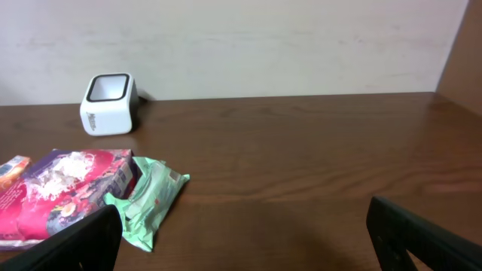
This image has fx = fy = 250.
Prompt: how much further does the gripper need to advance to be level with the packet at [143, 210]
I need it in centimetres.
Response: 13 centimetres.

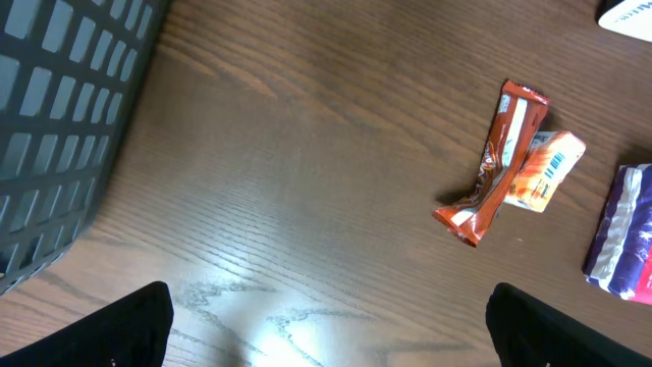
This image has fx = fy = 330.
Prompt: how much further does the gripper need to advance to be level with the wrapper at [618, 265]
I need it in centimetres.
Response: 20 centimetres.

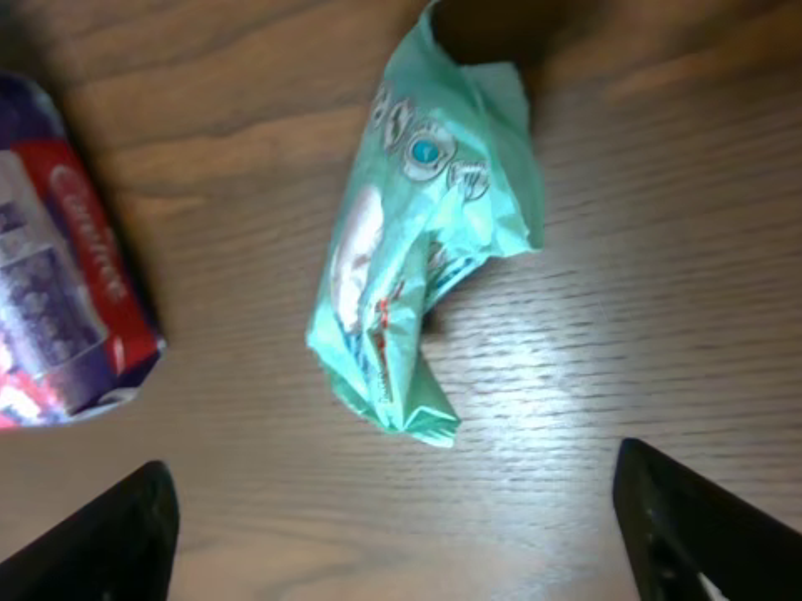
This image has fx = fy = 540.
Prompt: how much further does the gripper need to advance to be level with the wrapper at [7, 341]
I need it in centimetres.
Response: 8 centimetres.

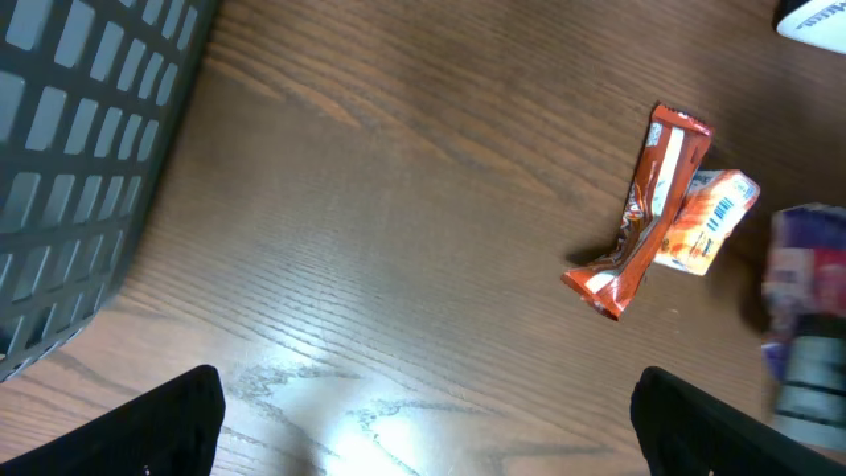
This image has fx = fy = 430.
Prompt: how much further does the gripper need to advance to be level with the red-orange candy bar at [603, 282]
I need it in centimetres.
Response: 20 centimetres.

